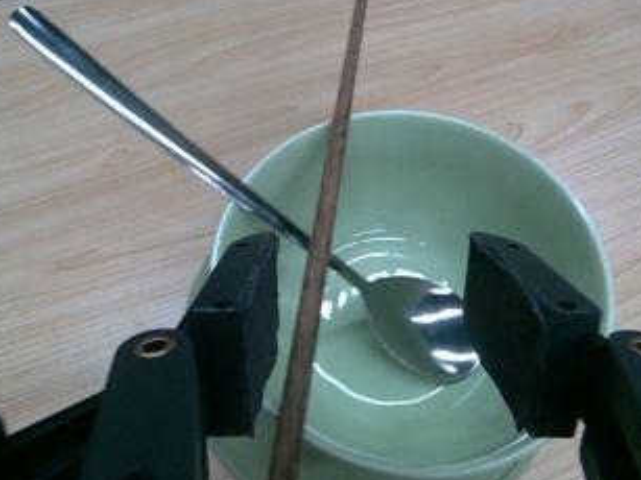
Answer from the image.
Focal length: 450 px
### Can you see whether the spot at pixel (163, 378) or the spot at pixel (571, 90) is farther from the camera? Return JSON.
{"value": "spot at pixel (571, 90)"}

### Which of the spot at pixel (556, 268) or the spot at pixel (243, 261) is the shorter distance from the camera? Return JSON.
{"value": "spot at pixel (243, 261)"}

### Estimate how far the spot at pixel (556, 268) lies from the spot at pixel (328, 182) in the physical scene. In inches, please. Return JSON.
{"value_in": 3.2}

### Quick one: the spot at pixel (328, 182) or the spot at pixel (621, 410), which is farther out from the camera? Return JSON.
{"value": "spot at pixel (328, 182)"}

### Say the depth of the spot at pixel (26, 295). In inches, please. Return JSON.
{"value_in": 8.2}

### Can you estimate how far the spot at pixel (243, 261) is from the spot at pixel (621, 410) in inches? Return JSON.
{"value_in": 2.6}

